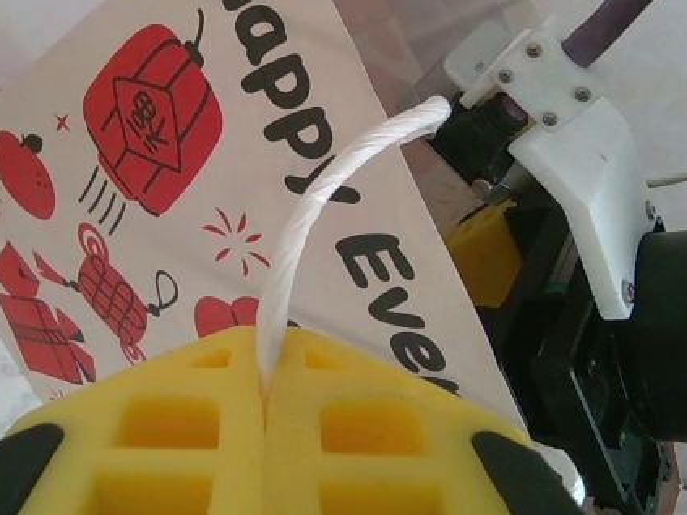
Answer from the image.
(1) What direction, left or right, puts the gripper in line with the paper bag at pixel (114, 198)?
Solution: Left.
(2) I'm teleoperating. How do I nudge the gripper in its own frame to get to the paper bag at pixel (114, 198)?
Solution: Left by 2.0 inches, then down by 1.6 inches, then forward by 4.3 inches.
